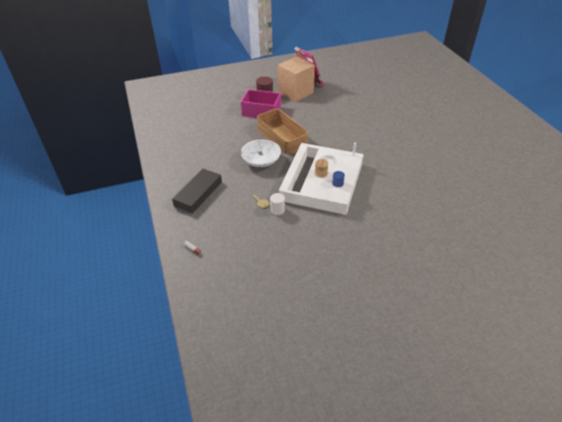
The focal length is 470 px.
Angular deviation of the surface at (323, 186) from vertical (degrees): 90
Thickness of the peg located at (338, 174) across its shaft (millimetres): 29
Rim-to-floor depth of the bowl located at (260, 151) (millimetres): 29
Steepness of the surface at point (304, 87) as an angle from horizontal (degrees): 90
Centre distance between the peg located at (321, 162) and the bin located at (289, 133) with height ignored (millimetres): 219
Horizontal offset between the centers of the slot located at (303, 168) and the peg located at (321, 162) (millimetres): 46
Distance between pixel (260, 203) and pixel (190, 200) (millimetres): 162
